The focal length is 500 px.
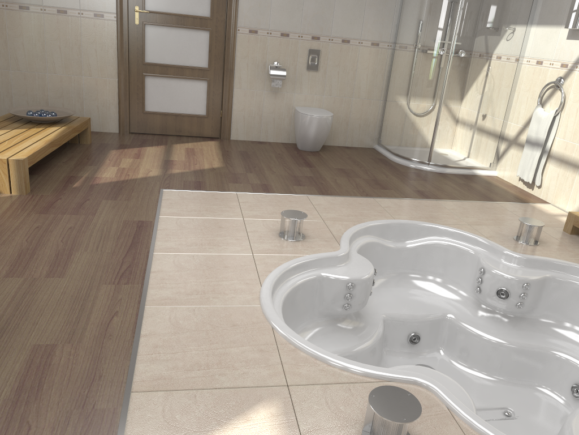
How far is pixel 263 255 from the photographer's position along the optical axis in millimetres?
2551

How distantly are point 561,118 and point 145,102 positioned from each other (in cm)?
362

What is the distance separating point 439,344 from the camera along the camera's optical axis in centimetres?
301

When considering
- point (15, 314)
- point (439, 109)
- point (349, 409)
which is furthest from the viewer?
point (439, 109)

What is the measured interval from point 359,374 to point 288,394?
0.28m

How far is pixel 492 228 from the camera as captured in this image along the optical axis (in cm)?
330

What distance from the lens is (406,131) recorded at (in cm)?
472

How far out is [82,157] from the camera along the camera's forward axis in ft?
12.8

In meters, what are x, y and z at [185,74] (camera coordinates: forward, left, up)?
(4.75, 0.98, 1.35)

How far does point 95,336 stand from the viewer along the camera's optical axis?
70.0 inches

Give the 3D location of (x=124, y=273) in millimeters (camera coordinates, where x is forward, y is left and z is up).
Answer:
(2230, 735, -250)

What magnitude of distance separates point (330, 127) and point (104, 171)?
6.97 ft

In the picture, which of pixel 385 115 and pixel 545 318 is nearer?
pixel 545 318

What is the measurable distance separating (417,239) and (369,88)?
2.38 metres

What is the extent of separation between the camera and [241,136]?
505 centimetres

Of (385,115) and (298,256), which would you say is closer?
(298,256)

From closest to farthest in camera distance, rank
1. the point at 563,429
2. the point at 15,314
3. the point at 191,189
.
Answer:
the point at 15,314 < the point at 563,429 < the point at 191,189

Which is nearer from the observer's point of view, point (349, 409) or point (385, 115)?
point (349, 409)

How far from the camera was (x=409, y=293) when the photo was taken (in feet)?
10.4

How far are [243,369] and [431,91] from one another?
3515 mm

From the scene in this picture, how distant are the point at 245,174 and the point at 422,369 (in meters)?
2.39

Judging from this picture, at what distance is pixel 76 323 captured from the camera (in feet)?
6.04

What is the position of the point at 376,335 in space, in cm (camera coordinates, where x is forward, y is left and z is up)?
(269, -47, -63)
